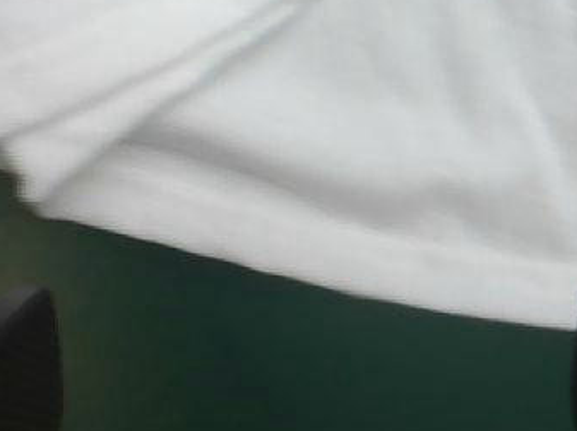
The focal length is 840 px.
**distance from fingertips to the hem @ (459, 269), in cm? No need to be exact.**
Around 13 centimeters

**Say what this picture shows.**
It shows a blurry close-up of the edge of a white cloth against a dark green background.

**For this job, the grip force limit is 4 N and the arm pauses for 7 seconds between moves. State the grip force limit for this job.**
4 N

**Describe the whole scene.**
A white piece of fabric with soft folds fills the upper part of the view, its lower edge sloping down to the right. Below it is a dark green surface or background, and a dark, rounded shape shows at the lower left edge. The image is somewhat blurry.

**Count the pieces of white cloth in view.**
There is one piece of white cloth.

